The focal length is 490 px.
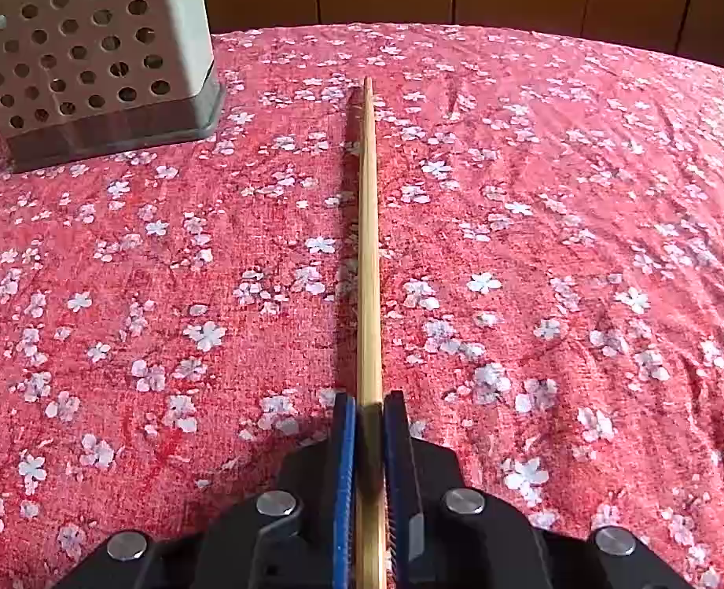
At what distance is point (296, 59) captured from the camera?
278 millimetres

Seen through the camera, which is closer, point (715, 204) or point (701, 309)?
point (701, 309)

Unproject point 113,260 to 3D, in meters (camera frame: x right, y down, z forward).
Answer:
(-0.098, -0.013, 0.174)

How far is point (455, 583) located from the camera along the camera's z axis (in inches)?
2.55

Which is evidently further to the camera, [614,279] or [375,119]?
[375,119]

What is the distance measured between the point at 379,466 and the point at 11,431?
0.401ft

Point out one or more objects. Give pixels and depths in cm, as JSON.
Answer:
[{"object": "holder", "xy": [79, 27], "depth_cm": 16.8}]

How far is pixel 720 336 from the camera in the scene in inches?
5.51

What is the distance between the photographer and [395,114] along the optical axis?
23.3 centimetres

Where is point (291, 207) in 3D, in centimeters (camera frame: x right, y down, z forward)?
(-2.8, -3.4, 18.8)

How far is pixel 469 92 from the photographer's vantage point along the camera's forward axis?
24.7 centimetres

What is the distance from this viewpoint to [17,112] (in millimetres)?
197

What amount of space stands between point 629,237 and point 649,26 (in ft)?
5.030

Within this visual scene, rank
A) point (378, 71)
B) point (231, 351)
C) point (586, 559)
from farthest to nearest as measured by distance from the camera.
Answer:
point (378, 71) → point (231, 351) → point (586, 559)

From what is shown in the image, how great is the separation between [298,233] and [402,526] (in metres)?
0.125

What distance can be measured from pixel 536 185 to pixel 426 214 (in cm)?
5.4

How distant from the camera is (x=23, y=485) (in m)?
0.115

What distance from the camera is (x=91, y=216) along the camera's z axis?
0.192 m
